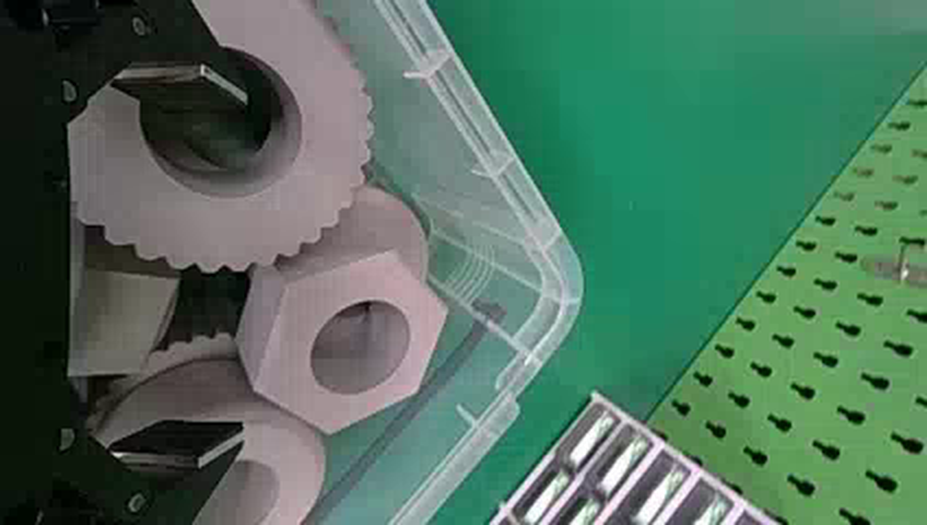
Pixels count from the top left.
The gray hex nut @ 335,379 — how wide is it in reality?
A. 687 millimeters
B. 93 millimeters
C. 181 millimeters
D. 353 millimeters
B.
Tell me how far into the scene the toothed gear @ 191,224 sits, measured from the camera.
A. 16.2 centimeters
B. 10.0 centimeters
A.
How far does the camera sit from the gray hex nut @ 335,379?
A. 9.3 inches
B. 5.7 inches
A.
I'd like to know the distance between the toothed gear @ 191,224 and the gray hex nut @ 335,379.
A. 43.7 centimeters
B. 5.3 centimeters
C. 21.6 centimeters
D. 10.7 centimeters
D.
